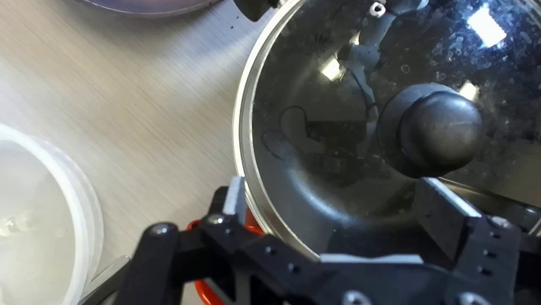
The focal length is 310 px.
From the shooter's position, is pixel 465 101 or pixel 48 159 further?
pixel 48 159

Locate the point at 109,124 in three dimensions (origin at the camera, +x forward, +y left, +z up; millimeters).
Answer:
(351, 182, 32)

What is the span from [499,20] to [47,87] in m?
0.434

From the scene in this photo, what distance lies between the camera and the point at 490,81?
206mm

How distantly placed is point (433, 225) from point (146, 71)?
31.5cm

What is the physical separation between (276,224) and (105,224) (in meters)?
0.235

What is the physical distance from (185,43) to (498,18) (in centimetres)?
27.7

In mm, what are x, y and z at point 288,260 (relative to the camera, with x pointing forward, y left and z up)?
(87, -5, -30)

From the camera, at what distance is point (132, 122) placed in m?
0.349

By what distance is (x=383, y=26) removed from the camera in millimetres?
206

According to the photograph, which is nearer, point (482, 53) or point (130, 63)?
point (482, 53)

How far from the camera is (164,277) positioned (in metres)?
0.087

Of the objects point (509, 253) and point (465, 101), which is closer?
point (509, 253)

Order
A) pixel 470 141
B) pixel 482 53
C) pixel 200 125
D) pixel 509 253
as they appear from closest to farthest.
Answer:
pixel 509 253 < pixel 470 141 < pixel 482 53 < pixel 200 125

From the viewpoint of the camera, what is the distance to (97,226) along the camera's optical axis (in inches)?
13.56

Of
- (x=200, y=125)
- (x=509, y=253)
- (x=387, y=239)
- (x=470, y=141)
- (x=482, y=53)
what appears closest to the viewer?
(x=509, y=253)

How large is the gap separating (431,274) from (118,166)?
0.343m

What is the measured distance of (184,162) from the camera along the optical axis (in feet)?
1.137

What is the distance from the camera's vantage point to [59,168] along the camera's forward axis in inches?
11.94

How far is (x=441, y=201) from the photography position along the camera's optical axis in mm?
138

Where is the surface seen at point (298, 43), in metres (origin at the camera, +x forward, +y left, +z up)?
(0.230, -0.021, 0.081)

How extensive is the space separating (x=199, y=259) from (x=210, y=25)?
28.3 centimetres

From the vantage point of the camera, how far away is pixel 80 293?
0.336 metres
